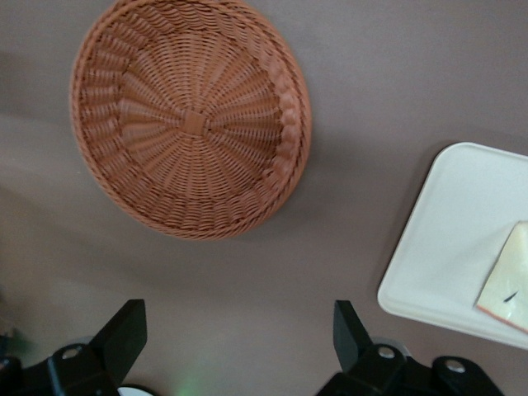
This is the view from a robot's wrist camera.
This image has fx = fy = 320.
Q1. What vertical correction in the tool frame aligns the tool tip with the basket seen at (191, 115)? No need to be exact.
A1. 12 cm up

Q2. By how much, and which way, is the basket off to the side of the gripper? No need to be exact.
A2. 8 cm to the left

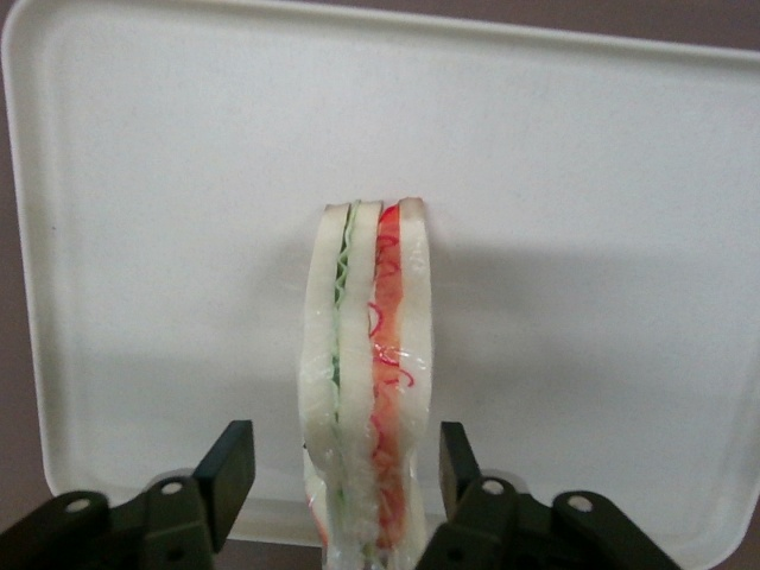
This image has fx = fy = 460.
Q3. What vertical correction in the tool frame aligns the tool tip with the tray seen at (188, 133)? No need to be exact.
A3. 11 cm up

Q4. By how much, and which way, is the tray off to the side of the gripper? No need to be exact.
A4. 8 cm to the left

